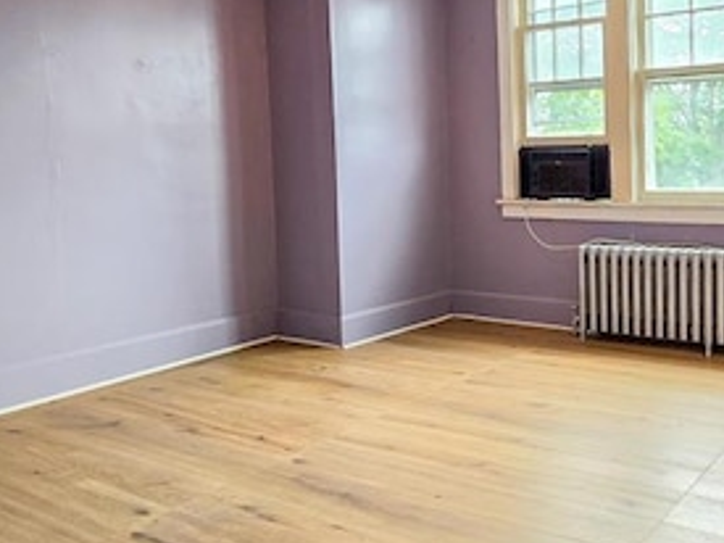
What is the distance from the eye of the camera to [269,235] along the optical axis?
538 cm

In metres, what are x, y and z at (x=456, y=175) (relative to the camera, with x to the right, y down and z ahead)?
(0.72, -0.70, 5.77)

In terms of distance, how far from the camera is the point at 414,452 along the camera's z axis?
321 cm

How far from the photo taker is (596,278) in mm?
4823

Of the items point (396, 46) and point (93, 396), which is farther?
point (396, 46)

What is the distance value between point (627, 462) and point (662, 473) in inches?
6.0

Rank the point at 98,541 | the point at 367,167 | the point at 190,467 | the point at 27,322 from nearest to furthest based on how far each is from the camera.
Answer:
the point at 98,541 → the point at 190,467 → the point at 27,322 → the point at 367,167

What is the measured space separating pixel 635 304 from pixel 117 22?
3322mm

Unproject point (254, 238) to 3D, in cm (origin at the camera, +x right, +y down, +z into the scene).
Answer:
(-64, -22, 531)

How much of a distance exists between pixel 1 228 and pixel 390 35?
102 inches

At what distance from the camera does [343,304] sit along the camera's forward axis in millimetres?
5074

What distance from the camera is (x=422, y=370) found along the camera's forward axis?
4.42 metres

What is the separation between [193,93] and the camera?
4.94 m

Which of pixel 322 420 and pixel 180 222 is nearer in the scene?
pixel 322 420

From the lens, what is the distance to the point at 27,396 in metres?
4.31

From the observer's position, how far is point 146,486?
3.11 m

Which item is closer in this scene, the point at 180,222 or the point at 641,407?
the point at 641,407

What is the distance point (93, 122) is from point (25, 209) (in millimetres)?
578

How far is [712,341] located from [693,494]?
2001 mm

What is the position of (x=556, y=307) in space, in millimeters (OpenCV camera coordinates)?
(1336, 243, 5259)

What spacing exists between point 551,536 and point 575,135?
3331 mm

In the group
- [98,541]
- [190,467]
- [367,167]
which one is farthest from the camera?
[367,167]

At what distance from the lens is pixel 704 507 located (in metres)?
2.44
